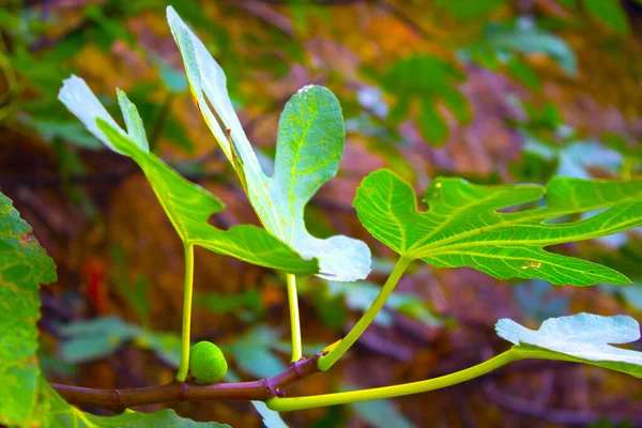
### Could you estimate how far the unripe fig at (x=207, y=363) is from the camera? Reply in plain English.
Seen from the camera, the unripe fig at (x=207, y=363) lies at a depth of 17.0 in.

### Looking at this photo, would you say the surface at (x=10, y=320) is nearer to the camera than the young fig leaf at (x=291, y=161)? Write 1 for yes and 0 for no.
1

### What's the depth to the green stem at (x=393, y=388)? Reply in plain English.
In camera coordinates, the green stem at (x=393, y=388) has a depth of 16.5 in.

